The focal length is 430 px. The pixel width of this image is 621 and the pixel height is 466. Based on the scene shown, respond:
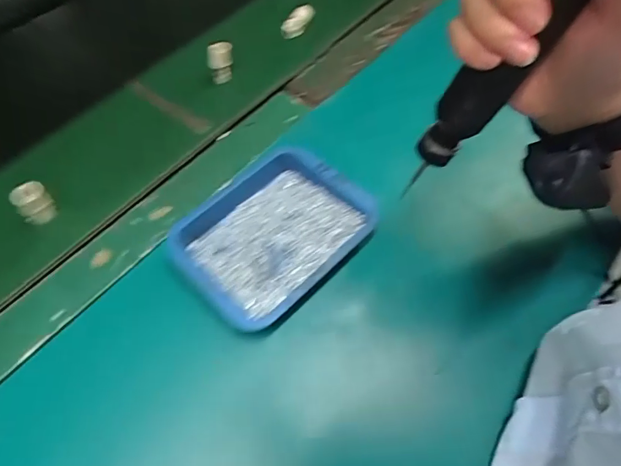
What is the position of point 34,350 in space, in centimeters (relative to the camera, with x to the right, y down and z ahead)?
(-21.9, 9.3, 32.4)

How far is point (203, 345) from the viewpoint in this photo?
0.39 meters

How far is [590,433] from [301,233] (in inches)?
9.31

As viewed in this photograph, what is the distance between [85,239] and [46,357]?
103 mm

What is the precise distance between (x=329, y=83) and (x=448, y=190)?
0.19 m

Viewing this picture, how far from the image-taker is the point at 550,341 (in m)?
0.31

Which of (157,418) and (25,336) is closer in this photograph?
(25,336)

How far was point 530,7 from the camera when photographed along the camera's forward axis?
205mm

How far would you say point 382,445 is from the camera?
42.6 centimetres

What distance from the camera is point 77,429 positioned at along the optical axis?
0.33m

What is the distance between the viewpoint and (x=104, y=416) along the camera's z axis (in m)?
0.34

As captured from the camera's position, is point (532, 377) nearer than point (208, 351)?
Yes

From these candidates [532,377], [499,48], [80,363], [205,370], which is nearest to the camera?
[499,48]

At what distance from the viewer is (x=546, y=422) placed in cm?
28.3

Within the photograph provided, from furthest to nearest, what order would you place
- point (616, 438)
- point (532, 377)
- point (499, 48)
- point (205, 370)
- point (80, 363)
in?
point (205, 370), point (80, 363), point (532, 377), point (499, 48), point (616, 438)

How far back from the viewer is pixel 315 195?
0.40 metres

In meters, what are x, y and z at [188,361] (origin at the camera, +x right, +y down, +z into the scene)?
(-0.112, 0.117, 0.386)

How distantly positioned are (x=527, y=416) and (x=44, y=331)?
14.13 inches

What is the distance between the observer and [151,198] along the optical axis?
1.314 feet

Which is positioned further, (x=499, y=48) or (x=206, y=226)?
(x=206, y=226)

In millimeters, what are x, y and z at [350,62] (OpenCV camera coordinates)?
(45, -199, 509)

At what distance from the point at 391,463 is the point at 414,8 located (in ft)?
1.75

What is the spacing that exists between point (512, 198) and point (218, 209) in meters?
0.26
